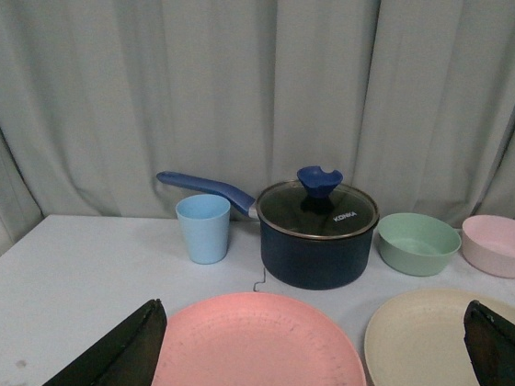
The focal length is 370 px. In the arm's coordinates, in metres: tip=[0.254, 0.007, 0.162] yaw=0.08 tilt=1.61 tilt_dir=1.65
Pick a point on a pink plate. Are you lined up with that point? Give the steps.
Pink plate: pixel (257, 365)
Going straight down, the gripper lands: below the image
Error right in the image ≈ -0.017 m
Error up in the image ≈ 0.198 m
Image right, in the arm's axes = (cos(yaw), sin(yaw)) = (cos(0.08), sin(0.08)) = (0.997, 0.080)
Image up, in the arm's axes = (-sin(yaw), cos(yaw)) = (-0.080, 0.997)
Move = error right · image right + error up · image up = -0.017 · (0.997, 0.080) + 0.198 · (-0.080, 0.997) = (-0.033, 0.196) m
Goal = tip + move = (0.254, 0.007) + (-0.033, 0.196) = (0.221, 0.203) m
Distance to move = √((-0.033)² + 0.196²) = 0.199 m
Lined up (within 0.02 m)? 0.199 ≥ 0.02, so no
